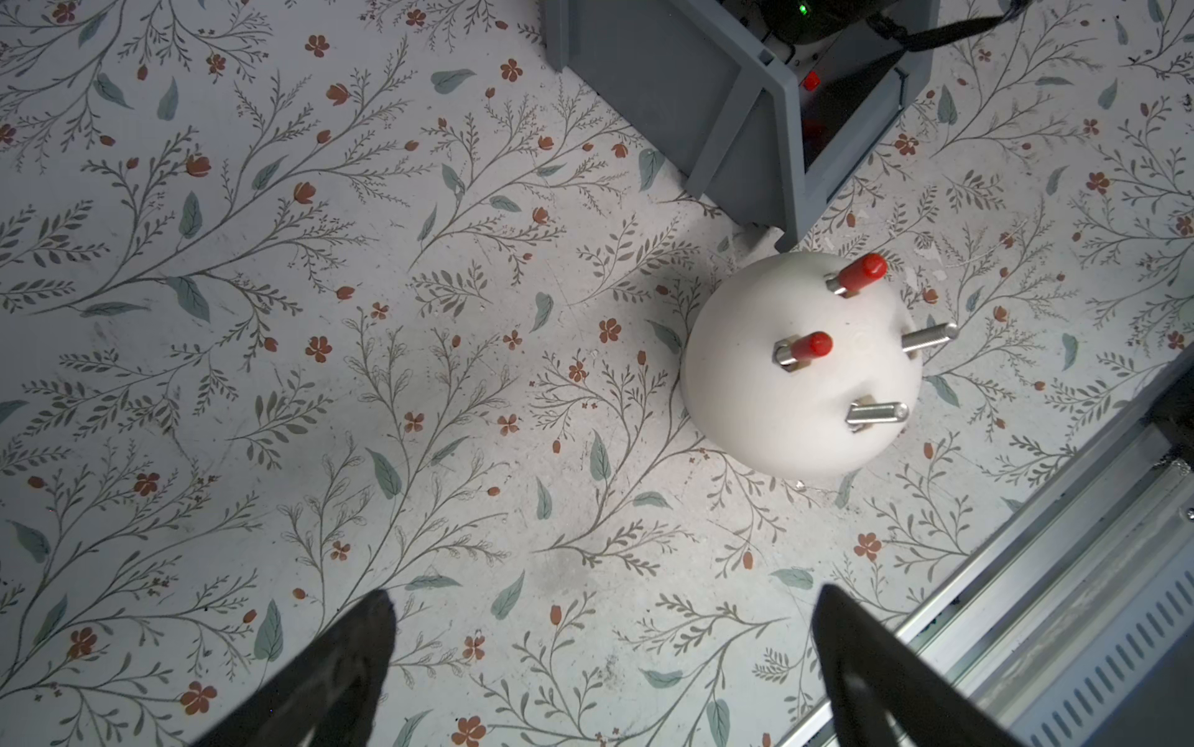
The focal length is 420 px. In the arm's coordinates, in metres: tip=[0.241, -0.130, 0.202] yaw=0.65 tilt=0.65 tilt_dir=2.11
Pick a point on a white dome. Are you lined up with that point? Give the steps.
White dome: pixel (800, 389)
Where the gripper would land if it went straight down: (574, 504)
Gap right in the image ~ 0.098 m
Gap up in the image ~ 0.058 m
Image right, in the arm's axes = (cos(yaw), sin(yaw)) = (cos(0.65), sin(0.65)) = (0.796, 0.605)
Image up, in the arm's axes = (-sin(yaw), cos(yaw)) = (-0.605, 0.796)
Move = gap right * image right + gap up * image up = 0.098 * (0.796, 0.605) + 0.058 * (-0.605, 0.796) = (0.043, 0.105) m
Goal = tip + move = (0.241, -0.130) + (0.043, 0.105) = (0.284, -0.025) m
Length of the move = sqrt(0.043**2 + 0.105**2) = 0.113 m
Lined up (within 0.02 m)? 0.113 >= 0.02, so no
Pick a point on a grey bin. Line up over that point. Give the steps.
Grey bin: pixel (653, 83)
Where the gripper would land if it went straight down: (574, 504)
Gap right in the image ~ 0.046 m
Gap up in the image ~ 0.248 m
Image right, in the arm's axes = (cos(yaw), sin(yaw)) = (cos(0.65), sin(0.65)) = (0.796, 0.605)
Image up, in the arm's axes = (-sin(yaw), cos(yaw)) = (-0.605, 0.796)
Move = gap right * image right + gap up * image up = 0.046 * (0.796, 0.605) + 0.248 * (-0.605, 0.796) = (-0.113, 0.225) m
Goal = tip + move = (0.241, -0.130) + (-0.113, 0.225) = (0.128, 0.095) m
Length of the move = sqrt((-0.113)**2 + 0.225**2) = 0.252 m
Already lined up (within 0.02 m)? 0.252 >= 0.02, so no
